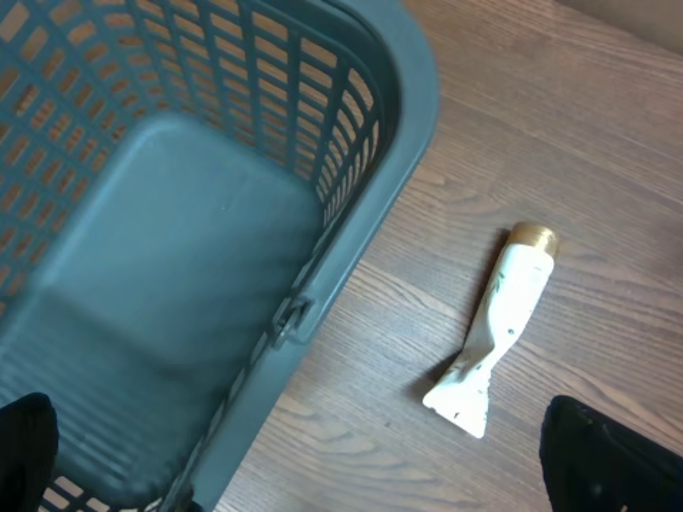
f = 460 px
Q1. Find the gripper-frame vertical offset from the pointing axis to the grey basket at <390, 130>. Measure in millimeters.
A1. It's 30 millimeters up.

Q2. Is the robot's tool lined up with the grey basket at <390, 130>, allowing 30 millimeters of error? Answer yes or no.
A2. no

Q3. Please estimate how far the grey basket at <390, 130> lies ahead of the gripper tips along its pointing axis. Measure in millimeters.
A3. I'd say 156 millimeters.

